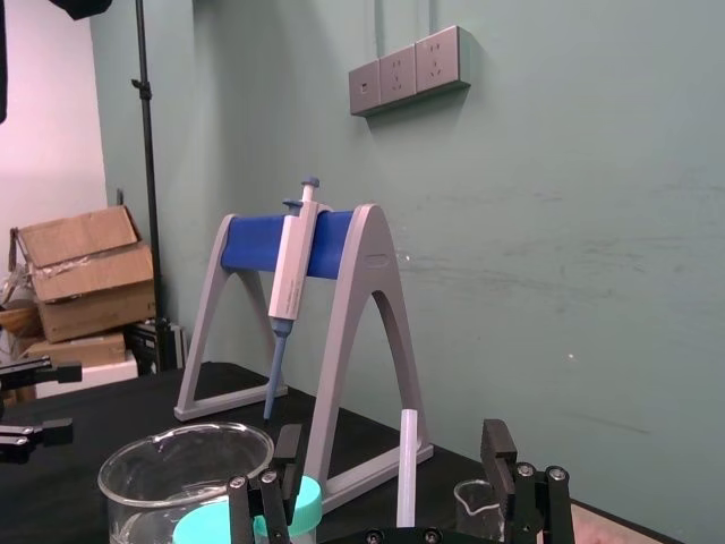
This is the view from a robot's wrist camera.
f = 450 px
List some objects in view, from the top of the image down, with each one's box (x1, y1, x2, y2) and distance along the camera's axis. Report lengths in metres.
- wall power outlet: [416, 26, 472, 93]; 0.735 m
- wall power outlet: [379, 45, 416, 104]; 0.811 m
- pipette: [264, 178, 327, 422]; 0.443 m
- pipette stand: [174, 204, 433, 512]; 0.404 m
- cardboard box: [16, 206, 155, 342]; 1.704 m
- cardboard box: [24, 333, 126, 367]; 1.700 m
- clear glass beaker: [97, 423, 274, 544]; 0.276 m
- small glass beaker: [454, 479, 504, 542]; 0.325 m

